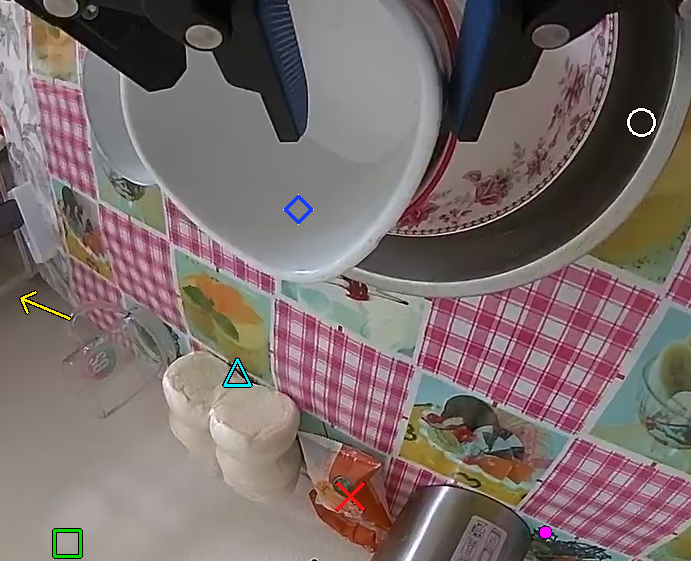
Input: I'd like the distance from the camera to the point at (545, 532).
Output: Looking through the camera, the point at (545, 532) is about 0.369 meters away.
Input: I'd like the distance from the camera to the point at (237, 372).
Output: The picture puts the point at (237, 372) at a depth of 0.484 meters.
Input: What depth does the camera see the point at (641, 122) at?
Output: Measured from the camera, the point at (641, 122) is 0.133 meters away.
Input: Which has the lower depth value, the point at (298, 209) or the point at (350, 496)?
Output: In the comparison between the point at (298, 209) and the point at (350, 496), the closer to the camera is the point at (298, 209).
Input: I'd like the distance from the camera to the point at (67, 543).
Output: In camera coordinates, the point at (67, 543) has a depth of 0.459 meters.
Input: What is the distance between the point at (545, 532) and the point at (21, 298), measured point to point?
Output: Going straight from the point at (545, 532) to the point at (21, 298) covers 0.875 meters.
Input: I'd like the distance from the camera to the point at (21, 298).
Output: The distance from the camera to the point at (21, 298) is 0.748 meters.
